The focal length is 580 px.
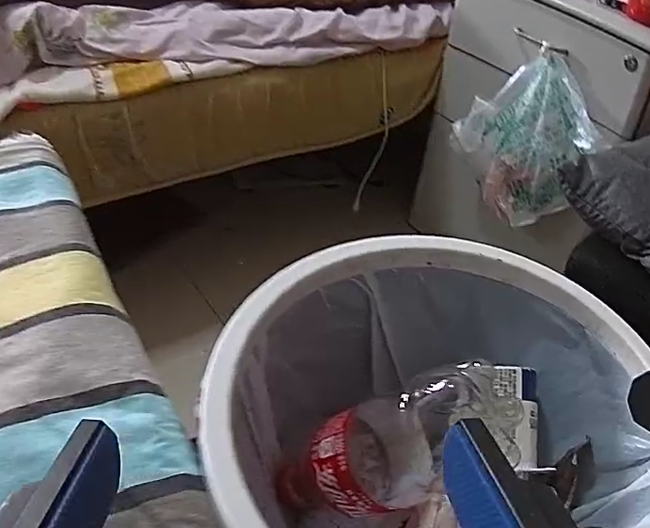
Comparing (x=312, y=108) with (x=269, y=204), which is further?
(x=269, y=204)

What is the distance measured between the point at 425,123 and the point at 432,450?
3.068 ft

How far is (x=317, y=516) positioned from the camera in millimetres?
294

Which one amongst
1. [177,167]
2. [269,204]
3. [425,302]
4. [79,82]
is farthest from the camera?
[269,204]

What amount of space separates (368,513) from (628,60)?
0.740m

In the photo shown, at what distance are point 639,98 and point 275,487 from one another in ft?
2.437

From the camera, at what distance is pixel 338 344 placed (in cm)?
33.7

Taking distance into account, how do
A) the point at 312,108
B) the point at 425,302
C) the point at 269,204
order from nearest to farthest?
1. the point at 425,302
2. the point at 312,108
3. the point at 269,204

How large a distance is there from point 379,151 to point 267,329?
0.861 meters

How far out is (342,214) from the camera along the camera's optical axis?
1.214 metres

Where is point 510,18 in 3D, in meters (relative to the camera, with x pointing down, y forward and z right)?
(-0.397, 0.847, 0.305)

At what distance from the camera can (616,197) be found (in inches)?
21.45

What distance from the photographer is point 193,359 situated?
0.888 m

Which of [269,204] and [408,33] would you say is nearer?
[408,33]

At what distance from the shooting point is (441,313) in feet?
1.134

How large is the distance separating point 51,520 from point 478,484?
0.074m

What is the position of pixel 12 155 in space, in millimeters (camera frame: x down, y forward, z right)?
(-77, 357, -216)

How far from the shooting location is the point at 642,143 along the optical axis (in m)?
0.663

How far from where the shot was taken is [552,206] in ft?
2.832

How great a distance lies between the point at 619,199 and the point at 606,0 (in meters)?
0.462

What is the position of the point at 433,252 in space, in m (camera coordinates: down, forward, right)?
(-0.007, 0.330, 0.062)

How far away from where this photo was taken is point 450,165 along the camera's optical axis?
107.3 centimetres

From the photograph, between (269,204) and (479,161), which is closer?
(479,161)
